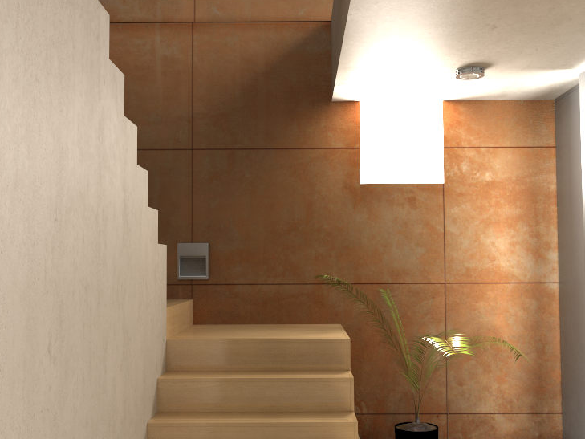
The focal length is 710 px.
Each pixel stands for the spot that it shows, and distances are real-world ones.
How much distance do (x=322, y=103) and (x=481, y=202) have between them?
4.40 feet

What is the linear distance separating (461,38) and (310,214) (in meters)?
1.81

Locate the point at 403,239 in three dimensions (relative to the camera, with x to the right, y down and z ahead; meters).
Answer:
(0.79, 0.14, 5.08)

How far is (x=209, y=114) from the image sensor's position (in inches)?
203

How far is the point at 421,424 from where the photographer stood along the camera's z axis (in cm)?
465

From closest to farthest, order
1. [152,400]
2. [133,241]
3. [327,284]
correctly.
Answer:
[133,241] → [152,400] → [327,284]

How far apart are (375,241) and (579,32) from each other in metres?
2.02

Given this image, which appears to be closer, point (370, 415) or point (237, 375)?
point (237, 375)

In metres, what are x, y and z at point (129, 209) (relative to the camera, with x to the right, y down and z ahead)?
(-0.73, -0.04, 3.22)

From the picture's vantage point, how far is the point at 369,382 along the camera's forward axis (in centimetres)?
502

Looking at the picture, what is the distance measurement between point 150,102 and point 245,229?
3.78 ft

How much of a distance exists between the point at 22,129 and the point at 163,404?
219cm

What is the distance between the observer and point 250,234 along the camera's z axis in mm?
5095

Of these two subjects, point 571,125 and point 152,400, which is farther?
point 571,125

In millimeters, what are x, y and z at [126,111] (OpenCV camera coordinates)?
(-1201, -777, 5160)

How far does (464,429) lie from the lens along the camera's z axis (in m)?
4.99

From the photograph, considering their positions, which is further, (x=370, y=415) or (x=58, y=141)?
(x=370, y=415)

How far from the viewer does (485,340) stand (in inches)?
198

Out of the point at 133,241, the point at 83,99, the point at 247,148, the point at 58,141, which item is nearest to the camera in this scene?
the point at 58,141

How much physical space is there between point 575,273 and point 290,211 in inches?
78.1

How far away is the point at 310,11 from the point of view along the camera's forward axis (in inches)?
208

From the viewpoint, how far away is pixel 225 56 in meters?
5.18

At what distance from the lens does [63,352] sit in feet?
7.59
